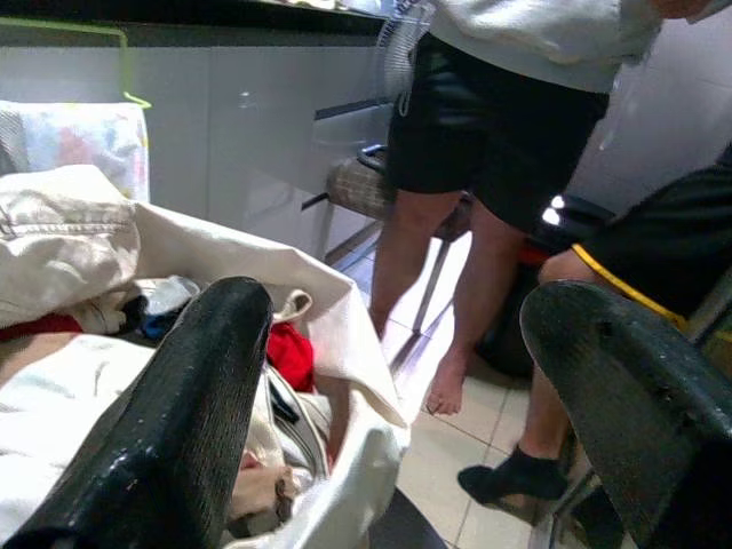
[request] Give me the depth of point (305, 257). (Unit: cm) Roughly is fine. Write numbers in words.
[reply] Forty-eight centimetres
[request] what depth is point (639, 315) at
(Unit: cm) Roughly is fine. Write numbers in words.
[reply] Seven centimetres
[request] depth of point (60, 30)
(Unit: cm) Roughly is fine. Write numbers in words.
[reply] Fifty-five centimetres
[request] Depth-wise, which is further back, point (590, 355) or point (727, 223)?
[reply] Point (727, 223)
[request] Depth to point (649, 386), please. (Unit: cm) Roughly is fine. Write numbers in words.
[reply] Seven centimetres
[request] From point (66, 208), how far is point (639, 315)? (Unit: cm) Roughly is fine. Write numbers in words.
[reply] Forty-one centimetres
